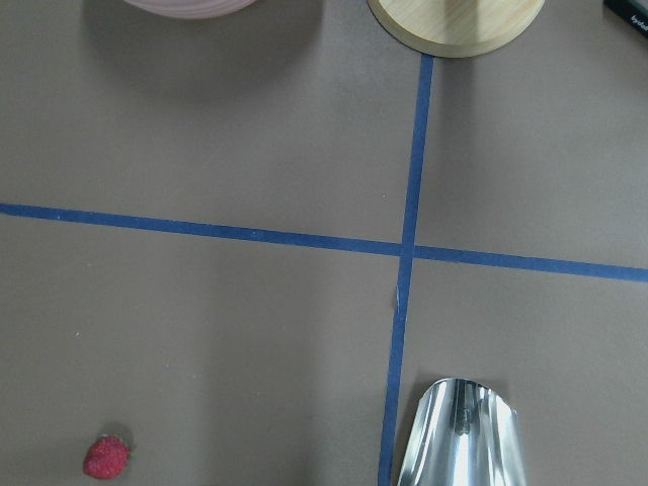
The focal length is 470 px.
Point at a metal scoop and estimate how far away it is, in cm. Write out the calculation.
Position in the image: (464, 440)
Edges: (411, 432), (517, 432)
Apparent size = 517 - 411 = 106 px
Actual size ≈ 8.0 cm
Depth = focal length * actual size / apparent size = 470 * 8.0 / 106 = 35.5 cm
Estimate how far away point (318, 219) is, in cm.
38.1
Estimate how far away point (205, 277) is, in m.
0.38
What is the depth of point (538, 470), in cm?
36.2
